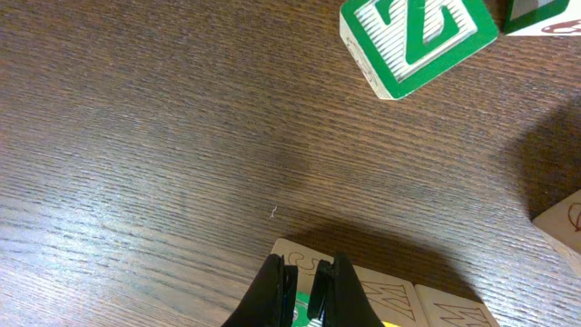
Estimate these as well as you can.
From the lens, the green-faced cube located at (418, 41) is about 7.7cm away.
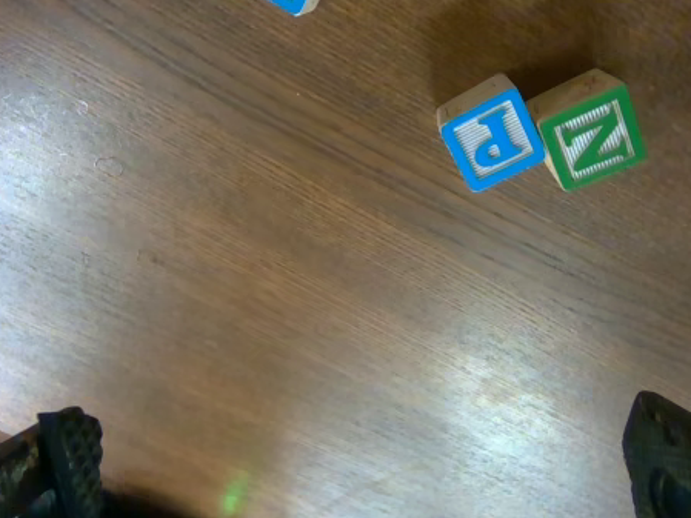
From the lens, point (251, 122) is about 22.0cm away.
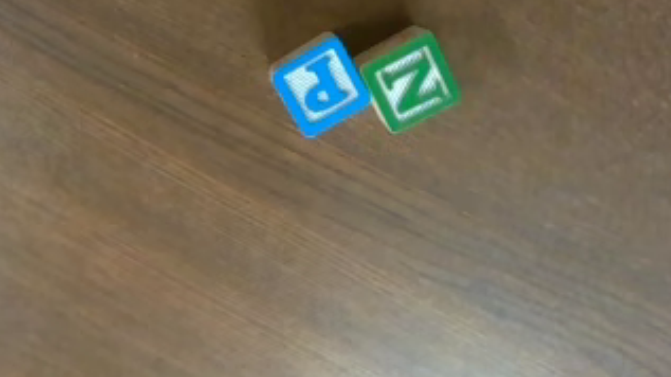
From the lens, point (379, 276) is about 33.1cm away.
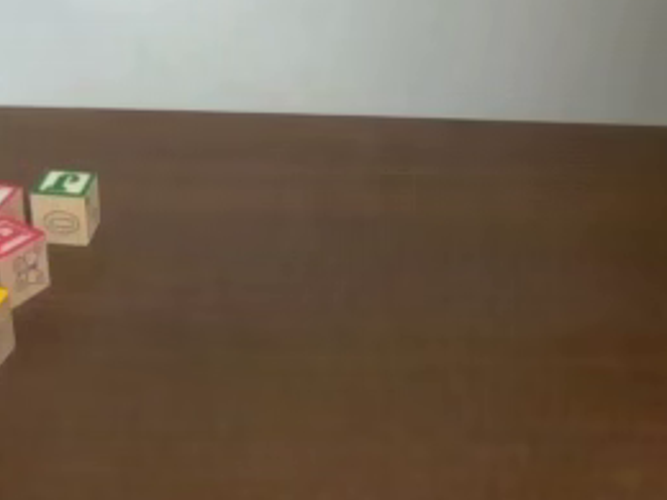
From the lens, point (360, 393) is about 36.9cm away.
